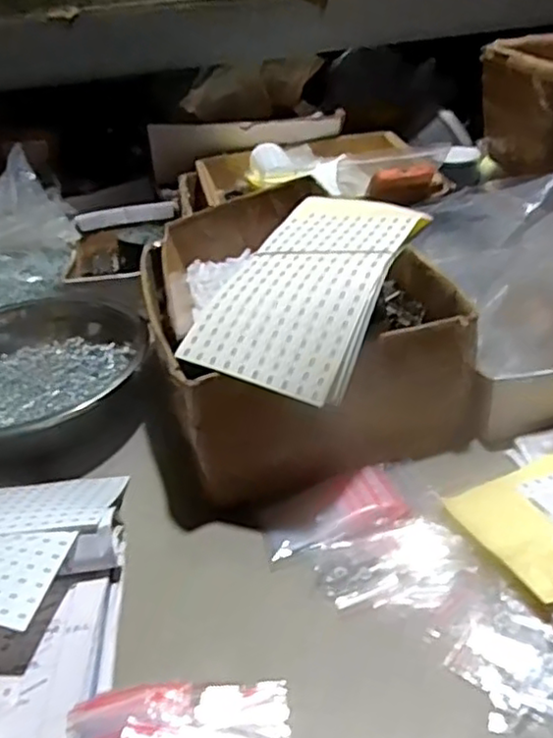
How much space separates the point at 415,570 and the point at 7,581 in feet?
0.94

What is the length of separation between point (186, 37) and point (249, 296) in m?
0.53

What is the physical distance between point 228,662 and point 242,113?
0.80m

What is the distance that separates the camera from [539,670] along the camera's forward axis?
1.381 ft

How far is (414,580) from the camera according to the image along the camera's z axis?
19.27 inches

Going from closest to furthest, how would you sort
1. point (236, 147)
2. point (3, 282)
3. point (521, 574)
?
point (521, 574) → point (3, 282) → point (236, 147)

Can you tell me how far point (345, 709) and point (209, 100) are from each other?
82.0 cm

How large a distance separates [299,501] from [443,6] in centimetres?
78.8

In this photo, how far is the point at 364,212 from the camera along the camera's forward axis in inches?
23.99

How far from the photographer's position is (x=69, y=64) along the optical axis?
887mm

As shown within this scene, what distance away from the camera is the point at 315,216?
24.56 inches

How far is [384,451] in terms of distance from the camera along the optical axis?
0.59 meters

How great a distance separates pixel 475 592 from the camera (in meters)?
0.47

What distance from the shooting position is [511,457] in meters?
0.59

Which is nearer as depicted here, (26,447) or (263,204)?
(26,447)

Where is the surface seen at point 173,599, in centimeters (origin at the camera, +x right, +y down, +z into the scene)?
(-7.5, 16.7, 49.4)

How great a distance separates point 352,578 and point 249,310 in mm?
218

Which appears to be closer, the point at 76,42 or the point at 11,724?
the point at 11,724

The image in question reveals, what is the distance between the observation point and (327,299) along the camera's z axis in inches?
20.74

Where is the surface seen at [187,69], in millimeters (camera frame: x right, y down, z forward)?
(-125, -423, 984)

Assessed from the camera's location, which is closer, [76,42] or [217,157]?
[76,42]

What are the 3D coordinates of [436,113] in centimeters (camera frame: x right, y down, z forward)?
(24.6, -39.1, 105.2)

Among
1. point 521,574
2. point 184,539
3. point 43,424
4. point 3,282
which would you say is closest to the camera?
point 521,574
